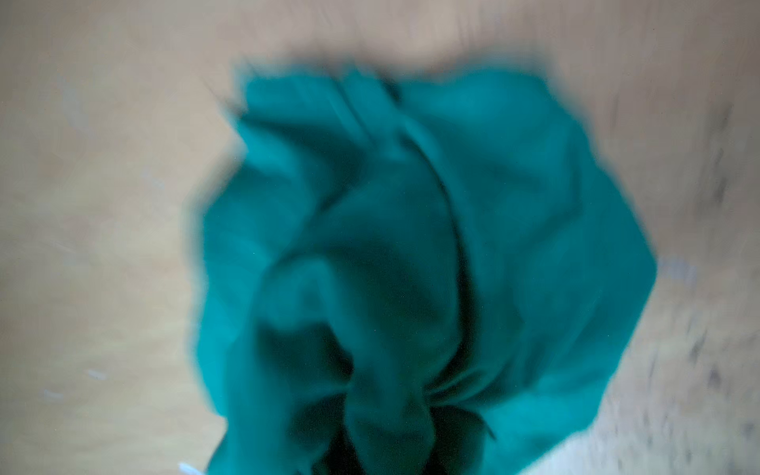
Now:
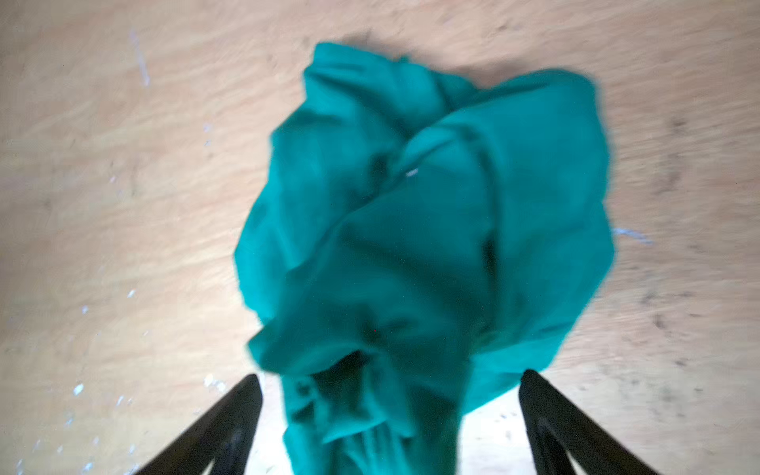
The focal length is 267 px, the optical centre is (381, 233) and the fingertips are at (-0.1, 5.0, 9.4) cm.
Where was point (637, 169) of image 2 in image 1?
[670, 180]
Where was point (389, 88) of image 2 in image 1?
[339, 119]
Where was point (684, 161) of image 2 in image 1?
[733, 162]
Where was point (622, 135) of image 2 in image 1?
[646, 136]
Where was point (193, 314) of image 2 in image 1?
[162, 394]
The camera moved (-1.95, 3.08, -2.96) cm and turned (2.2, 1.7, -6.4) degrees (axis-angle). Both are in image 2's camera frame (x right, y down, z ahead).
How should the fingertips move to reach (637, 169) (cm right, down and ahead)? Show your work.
Match in image 1: (670, 180)
Lens distortion: small
With the camera's turn undone = (670, 180) rotated by (-2.2, -1.7, 6.4) degrees = (655, 223)
Shift in y = 223 - 169 = 54 px
Pixels from centre = 223 - 233 = -10 px
Depth = (focal length * move down - pixels from centre * move ahead) / shift = (267 * 3.08 - (-10) * (-2.96)) / 54 = (822.36 - 29.6) / 54 = 792.76 / 54 = 14.7 cm
Right of the camera ≈ 14.2 cm
Down from the camera ≈ -3.3 cm
From the fingertips = (right, down, depth) - fingertips = (14.2, -3.3, 14.7) - (-0.1, 5.0, 9.4) = (14.3, -8.3, 5.3) cm
Is that point where the fingertips would close? no
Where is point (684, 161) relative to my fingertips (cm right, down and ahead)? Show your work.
Match in image 1: (733, 162)
Lens distortion: small
With the camera's turn undone = (733, 162) rotated by (-2.2, -1.7, 6.4) degrees = (715, 213)
Shift in y = 213 - 161 = 52 px
Pixels from centre = 213 - 233 = -20 px
Depth = (focal length * move down - pixels from centre * move ahead) / shift = (267 * 3.08 - (-20) * (-2.96)) / 52 = (822.36 - 59.2) / 52 = 763.16 / 52 = 14.7 cm
Right of the camera ≈ 16.8 cm
Down from the camera ≈ -3.7 cm
From the fingertips = (right, down, depth) - fingertips = (16.8, -3.7, 14.7) - (-0.1, 5.0, 9.4) = (16.9, -8.7, 5.3) cm
Is that point where the fingertips would close? no
